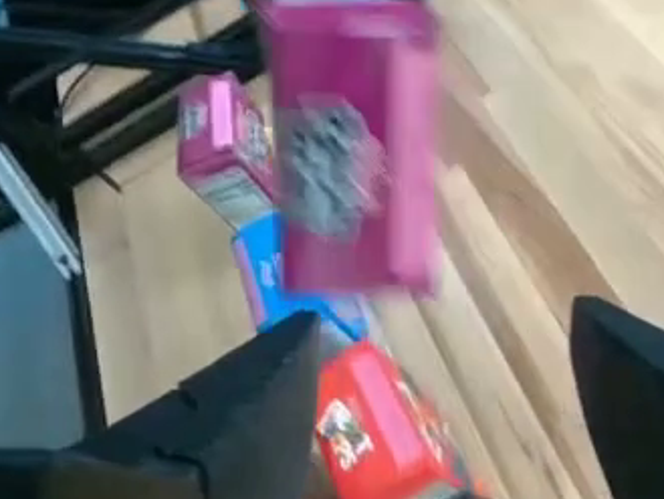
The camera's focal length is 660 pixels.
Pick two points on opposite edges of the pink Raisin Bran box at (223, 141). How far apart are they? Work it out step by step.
True size ≈ 9.9 cm
Endpoints: (220, 76), (228, 223)
Size in the image = √((228 − 220)² + (223 − 76)²) = 147 px
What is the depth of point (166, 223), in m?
0.57
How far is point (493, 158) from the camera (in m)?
0.54
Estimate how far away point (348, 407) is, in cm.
29.8
